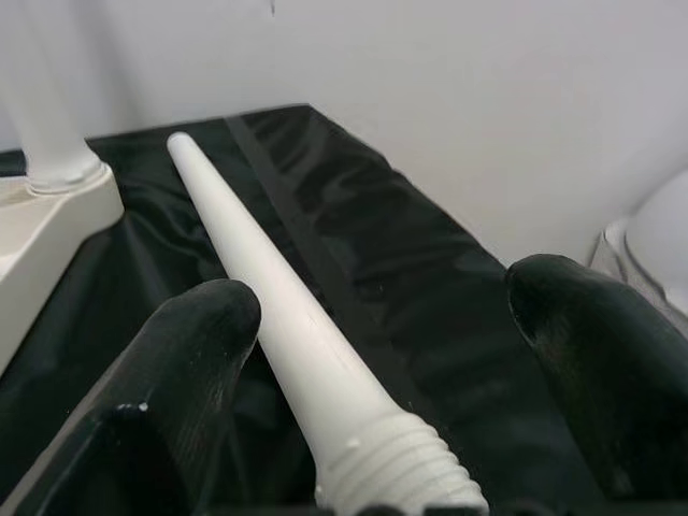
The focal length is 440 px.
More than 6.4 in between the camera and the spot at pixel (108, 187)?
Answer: yes
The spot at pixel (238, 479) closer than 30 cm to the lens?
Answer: yes
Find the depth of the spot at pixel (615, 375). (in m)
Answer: ~0.066 m
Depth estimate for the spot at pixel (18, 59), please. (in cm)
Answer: ~27.8 cm
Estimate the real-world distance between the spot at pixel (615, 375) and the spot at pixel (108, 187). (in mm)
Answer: ~359 mm
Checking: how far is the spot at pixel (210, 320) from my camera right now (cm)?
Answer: ~7.7 cm
